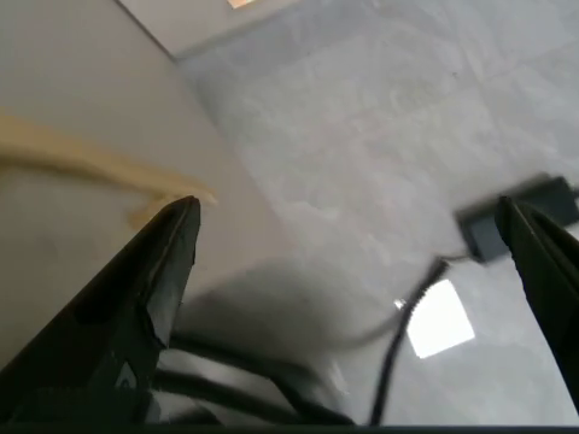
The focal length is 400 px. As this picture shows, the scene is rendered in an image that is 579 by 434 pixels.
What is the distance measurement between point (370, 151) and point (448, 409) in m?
0.505

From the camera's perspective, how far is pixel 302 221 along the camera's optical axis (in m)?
0.764

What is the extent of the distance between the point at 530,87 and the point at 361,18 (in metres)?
0.347

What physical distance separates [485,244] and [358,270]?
9.32 inches

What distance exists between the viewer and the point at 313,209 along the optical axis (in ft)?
2.497

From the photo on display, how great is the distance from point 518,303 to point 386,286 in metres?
0.247

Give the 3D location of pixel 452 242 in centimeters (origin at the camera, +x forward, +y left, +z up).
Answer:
(72.9, -31.0, -4.9)

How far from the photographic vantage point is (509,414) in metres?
0.700

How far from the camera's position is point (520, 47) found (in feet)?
2.358

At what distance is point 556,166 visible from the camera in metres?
0.711

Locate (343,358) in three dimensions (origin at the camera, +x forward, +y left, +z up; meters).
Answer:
(0.752, -0.104, -0.270)

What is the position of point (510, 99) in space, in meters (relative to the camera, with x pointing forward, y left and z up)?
(0.722, -0.422, 0.225)

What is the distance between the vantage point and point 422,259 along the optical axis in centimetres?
73.5

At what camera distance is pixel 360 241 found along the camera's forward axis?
75.0cm

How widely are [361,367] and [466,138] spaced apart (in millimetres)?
480

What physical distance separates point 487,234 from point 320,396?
434 millimetres

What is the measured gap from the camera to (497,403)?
706mm

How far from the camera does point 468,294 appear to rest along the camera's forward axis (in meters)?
0.722
